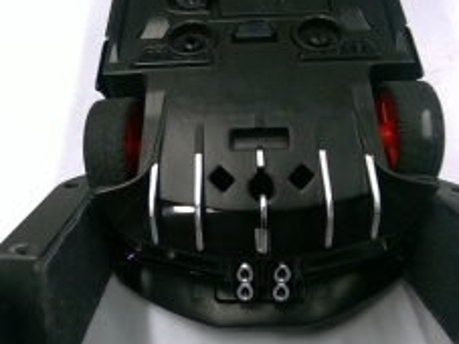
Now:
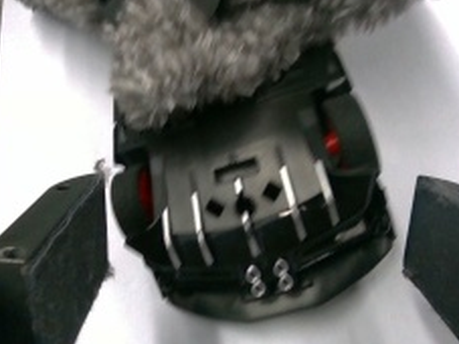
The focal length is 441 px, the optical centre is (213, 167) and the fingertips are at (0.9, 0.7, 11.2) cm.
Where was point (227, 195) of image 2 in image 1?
[241, 167]
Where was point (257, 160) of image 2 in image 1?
[290, 133]
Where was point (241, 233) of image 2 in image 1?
[251, 220]
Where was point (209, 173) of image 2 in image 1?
[223, 132]
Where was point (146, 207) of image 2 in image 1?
[130, 156]
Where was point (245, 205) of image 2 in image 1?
[264, 186]
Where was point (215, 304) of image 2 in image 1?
[178, 295]
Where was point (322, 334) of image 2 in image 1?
out of view
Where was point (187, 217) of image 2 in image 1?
[183, 182]
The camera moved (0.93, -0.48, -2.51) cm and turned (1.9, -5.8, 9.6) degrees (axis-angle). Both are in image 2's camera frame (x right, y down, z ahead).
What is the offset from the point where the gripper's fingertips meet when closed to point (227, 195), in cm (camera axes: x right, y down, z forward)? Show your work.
Match in image 1: (241, 167)
Lens distortion: small
Corrected for the turn = (241, 167) rotated by (-1.9, 5.8, -9.6) degrees = (287, 173)
Parallax in x = 287 - 227 = 60 px
Pixels from centre = 287 - 213 = 74 px
Depth = (focal length * move right - pixels from centre * move ahead) / parallax = (441 * 0.93 - 74 * (-2.51)) / 60 = (410.13 - (-185.74)) / 60 = 595.87 / 60 = 9.9 cm
Right of the camera = (x - centre x) * depth / focal length = (227 - 213) * 9.9 / 441 = 0.3 cm
Down from the camera = (y - centre y) * depth / focal length = (195 - 167) * 9.9 / 441 = 0.6 cm
Offset = (right, down, depth) - fingertips = (0.3, 0.6, 9.9) - (0.9, 0.7, 11.2) = (-0.6, -0.1, -1.3) cm
Between the fingers? yes
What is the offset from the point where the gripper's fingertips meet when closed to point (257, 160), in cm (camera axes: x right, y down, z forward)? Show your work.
Match in image 1: (290, 133)
Lens distortion: small
Corrected for the turn = (290, 133) rotated by (-1.9, 5.8, -9.6) degrees = (331, 131)
Parallax in x = 331 - 257 = 74 px
Pixels from centre = 331 - 213 = 118 px
Depth = (focal length * move right - pixels from centre * move ahead) / parallax = (441 * 0.93 - 118 * (-2.51)) / 74 = (410.13 - (-296.18)) / 74 = 706.31 / 74 = 9.5 cm
Right of the camera = (x - centre x) * depth / focal length = (257 - 213) * 9.5 / 441 = 0.9 cm
Down from the camera = (y - centre y) * depth / focal length = (160 - 167) * 9.5 / 441 = -0.2 cm
Offset = (right, down, depth) - fingertips = (0.9, -0.2, 9.5) - (0.9, 0.7, 11.2) = (0.0, -0.9, -1.7) cm
Between the fingers? maybe
